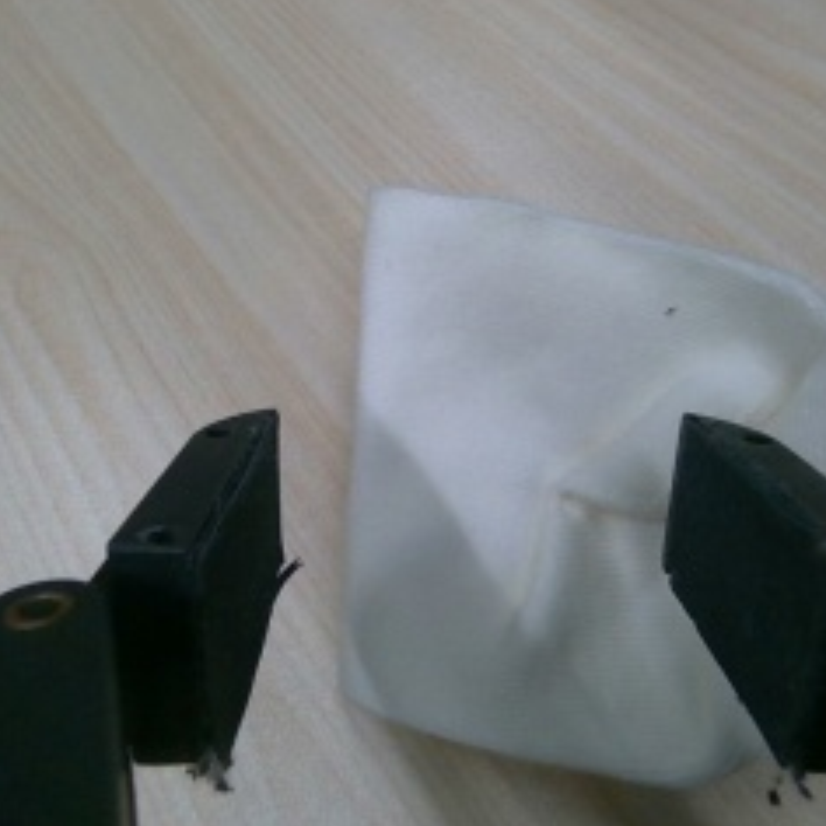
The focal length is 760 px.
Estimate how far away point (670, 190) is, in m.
0.15
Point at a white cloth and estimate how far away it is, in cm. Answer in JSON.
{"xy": [558, 330], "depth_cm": 12.3}
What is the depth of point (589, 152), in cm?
15.7
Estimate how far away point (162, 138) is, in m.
0.18
